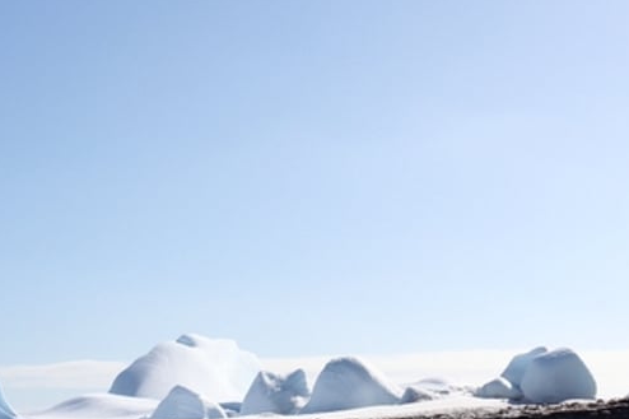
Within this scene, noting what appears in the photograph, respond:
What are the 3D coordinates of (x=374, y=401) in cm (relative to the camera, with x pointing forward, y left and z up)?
(4551, -218, -692)

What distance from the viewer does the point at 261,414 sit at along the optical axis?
153 feet

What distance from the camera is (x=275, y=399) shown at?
1933 inches

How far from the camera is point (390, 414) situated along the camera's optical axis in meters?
35.4

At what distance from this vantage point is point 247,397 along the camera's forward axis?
50.3 m

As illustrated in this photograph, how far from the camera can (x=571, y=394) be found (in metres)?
40.8

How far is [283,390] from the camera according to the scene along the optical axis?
162 ft

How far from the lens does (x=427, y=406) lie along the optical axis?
38.1 meters

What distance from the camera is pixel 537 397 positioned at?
41.1 meters

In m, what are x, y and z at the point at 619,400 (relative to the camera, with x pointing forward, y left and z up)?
(28.13, -6.78, -4.25)

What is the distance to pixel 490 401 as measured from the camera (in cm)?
4061

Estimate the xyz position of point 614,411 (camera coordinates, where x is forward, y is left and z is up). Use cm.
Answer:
(2654, -629, -425)
